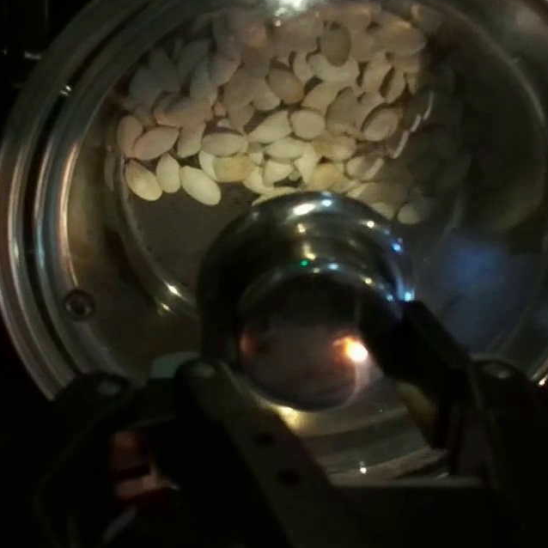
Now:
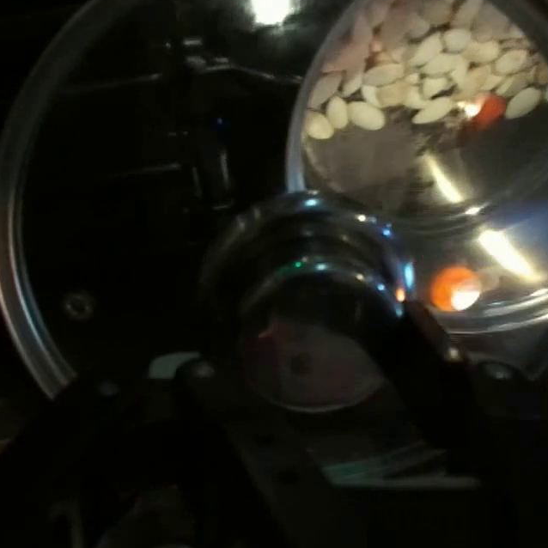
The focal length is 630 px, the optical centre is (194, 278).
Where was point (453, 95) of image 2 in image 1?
[299, 187]
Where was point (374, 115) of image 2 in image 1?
[210, 188]
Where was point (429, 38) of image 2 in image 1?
[277, 114]
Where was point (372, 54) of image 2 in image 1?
[214, 117]
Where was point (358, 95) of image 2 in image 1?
[194, 161]
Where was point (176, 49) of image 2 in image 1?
[13, 58]
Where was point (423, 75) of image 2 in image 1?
[268, 156]
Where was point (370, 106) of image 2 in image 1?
[206, 177]
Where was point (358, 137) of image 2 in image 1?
[189, 208]
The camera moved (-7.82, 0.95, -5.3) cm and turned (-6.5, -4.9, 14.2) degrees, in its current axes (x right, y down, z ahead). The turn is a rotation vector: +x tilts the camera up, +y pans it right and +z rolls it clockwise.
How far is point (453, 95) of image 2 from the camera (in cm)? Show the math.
Match in image 1: (299, 187)
Lens distortion: small
Without the rotation = (299, 187) rotated by (6.5, 4.9, -14.2) degrees = (322, 80)
Parallax in x = 322 - 453 = -131 px
Pixels from centre = 322 - 194 = 128 px
Depth = (focal length * move right - pixels from centre * move ahead) / parallax = (630 * (-7.82) - 128 * (-5.3)) / (-131) = (-4926.6 - (-678.4)) / (-131) = -4248.2 / (-131) = 32.4 cm
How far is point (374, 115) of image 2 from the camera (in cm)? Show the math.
Match in image 1: (210, 188)
Lens distortion: small
Without the rotation = (210, 188) rotated by (6.5, 4.9, -14.2) degrees = (232, 106)
Parallax in x = 232 - 374 = -142 px
Pixels from centre = 232 - 194 = 38 px
Depth = (focal length * move right - pixels from centre * move ahead) / parallax = (630 * (-7.82) - 38 * (-5.3)) / (-142) = (-4926.6 - (-201.4)) / (-142) = -4725.2 / (-142) = 33.3 cm
